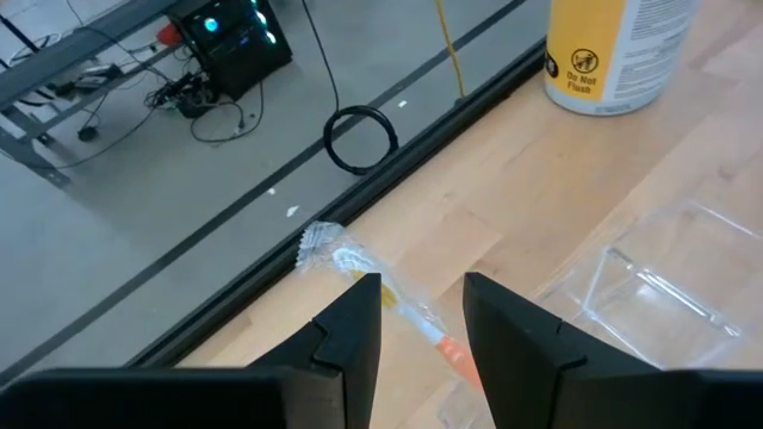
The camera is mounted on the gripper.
The yellow-bristled toothbrush, left or right of the fingertips, and how much, in cm?
Answer: Left by 4.0 centimeters.
Tell me how much farther the gripper must advance to line up with the yellow-bristled toothbrush. In cm, please.
Answer: 20.3 centimeters.
